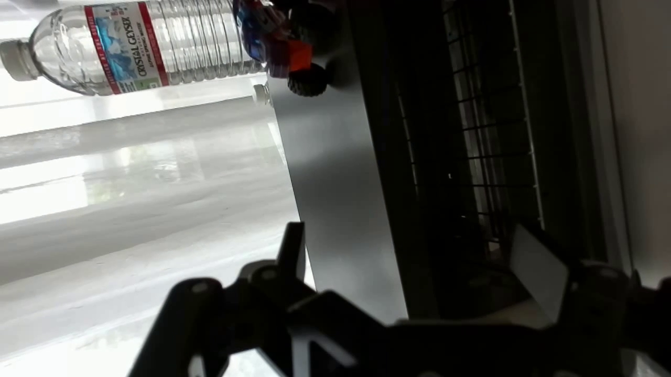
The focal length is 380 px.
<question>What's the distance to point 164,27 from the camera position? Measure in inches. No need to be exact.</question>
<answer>11 in</answer>
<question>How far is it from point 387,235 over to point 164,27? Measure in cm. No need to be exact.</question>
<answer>23 cm</answer>
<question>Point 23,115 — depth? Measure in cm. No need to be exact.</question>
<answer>69 cm</answer>
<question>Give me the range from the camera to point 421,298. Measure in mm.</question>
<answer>249 mm</answer>
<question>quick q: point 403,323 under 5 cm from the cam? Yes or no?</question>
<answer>no</answer>
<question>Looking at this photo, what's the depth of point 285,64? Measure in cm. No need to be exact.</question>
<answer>24 cm</answer>
